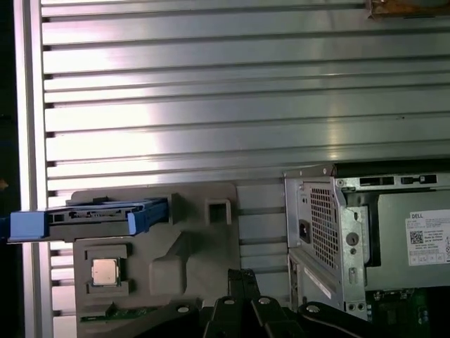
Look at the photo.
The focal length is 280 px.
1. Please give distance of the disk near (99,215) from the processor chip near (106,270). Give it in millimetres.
165
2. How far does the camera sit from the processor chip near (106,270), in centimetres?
34.7
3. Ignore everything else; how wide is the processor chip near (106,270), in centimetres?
3.4
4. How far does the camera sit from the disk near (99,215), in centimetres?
21.8
